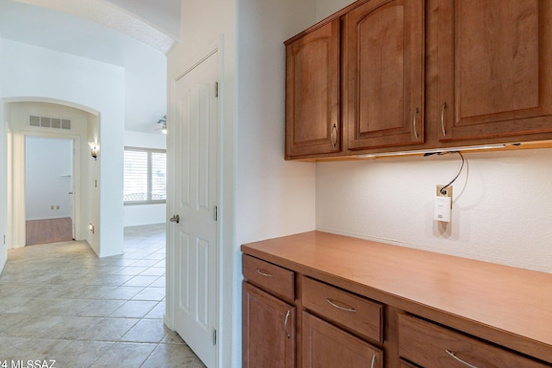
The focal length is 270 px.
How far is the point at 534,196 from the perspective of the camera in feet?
3.67

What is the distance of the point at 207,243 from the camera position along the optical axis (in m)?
1.83

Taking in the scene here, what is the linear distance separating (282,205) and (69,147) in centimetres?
1004

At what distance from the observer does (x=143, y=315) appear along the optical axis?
2.59 meters

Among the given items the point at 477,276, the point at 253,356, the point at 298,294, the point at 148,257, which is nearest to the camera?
the point at 477,276

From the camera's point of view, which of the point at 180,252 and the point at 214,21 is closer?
the point at 214,21

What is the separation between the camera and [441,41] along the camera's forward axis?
1071 mm

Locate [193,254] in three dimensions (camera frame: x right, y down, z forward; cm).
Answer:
(-60, 51, 202)

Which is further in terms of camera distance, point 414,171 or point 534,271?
point 414,171

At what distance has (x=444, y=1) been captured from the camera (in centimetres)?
106

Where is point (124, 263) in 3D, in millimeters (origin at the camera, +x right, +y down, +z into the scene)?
(-2263, 1183, 4144)

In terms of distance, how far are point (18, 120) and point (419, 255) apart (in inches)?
244

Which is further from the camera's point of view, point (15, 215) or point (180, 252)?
point (15, 215)

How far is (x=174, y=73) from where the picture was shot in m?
2.27

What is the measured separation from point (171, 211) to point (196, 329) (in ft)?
3.06

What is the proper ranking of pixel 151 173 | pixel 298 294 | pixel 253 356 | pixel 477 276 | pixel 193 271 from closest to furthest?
1. pixel 477 276
2. pixel 298 294
3. pixel 253 356
4. pixel 193 271
5. pixel 151 173

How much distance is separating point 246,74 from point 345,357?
1487 mm

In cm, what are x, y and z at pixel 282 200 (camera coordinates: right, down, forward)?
(4, 11, 182)

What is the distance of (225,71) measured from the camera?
5.34ft

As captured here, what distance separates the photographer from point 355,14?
1373 millimetres

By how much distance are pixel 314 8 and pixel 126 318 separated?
305cm

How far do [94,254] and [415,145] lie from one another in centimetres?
511

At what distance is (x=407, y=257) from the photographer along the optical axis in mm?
1341
